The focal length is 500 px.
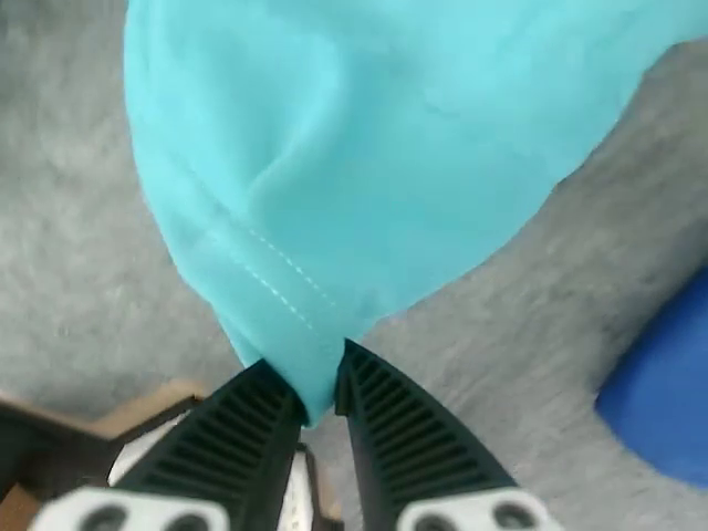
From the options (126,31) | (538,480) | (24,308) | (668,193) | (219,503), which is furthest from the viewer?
(538,480)

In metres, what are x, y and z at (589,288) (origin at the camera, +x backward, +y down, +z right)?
(-0.223, 0.010, 0.100)

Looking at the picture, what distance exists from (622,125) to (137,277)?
213mm

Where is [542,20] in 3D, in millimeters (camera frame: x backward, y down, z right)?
(-167, -82, 59)

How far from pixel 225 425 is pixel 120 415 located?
0.199 metres

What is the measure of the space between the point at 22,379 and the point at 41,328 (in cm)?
3.6

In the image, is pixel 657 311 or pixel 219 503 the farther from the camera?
pixel 657 311

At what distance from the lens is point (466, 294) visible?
225 mm

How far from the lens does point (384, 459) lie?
91 mm

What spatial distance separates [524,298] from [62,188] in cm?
20.4

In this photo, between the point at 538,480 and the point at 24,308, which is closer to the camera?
the point at 24,308

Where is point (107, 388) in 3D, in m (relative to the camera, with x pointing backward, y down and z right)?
(-0.253, 0.062, -0.129)

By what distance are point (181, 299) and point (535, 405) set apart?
0.180m

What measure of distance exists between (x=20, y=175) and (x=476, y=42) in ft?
0.614

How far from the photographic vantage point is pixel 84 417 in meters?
0.261

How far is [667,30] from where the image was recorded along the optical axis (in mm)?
173

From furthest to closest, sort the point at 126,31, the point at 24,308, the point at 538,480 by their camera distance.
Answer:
the point at 538,480
the point at 24,308
the point at 126,31

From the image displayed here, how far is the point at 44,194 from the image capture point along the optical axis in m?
0.209

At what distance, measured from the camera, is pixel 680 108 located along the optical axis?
0.624 feet

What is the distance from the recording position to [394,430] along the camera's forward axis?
0.318 feet

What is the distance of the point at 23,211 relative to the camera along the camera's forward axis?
0.212m

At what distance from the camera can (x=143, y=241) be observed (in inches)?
8.58

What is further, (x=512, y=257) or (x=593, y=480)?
(x=593, y=480)
